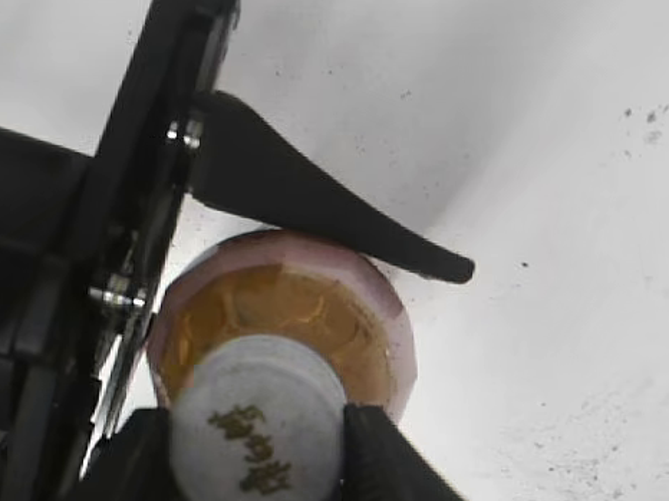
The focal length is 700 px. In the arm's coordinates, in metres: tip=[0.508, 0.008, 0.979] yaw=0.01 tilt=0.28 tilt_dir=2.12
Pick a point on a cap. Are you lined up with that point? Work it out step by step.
Cap: pixel (256, 450)
Where the gripper would land: (259, 463)
Error right in the image ≈ 0.001 m
Error up in the image ≈ 0.008 m
Image right, in the arm's axes = (cos(yaw), sin(yaw)) = (cos(0.01), sin(0.01)) = (1.000, 0.010)
Image up, in the arm's axes = (-sin(yaw), cos(yaw)) = (-0.010, 1.000)
Move = error right * image right + error up * image up = 0.001 * (1.000, 0.010) + 0.008 * (-0.010, 1.000) = (0.001, 0.008) m
Goal = tip + move = (0.508, 0.008) + (0.001, 0.008) = (0.509, 0.016) m
Distance to move = sqrt(0.001^2 + 0.008^2) = 0.008 m
Lined up (within 0.02 m)? 0.008 < 0.02, so yes
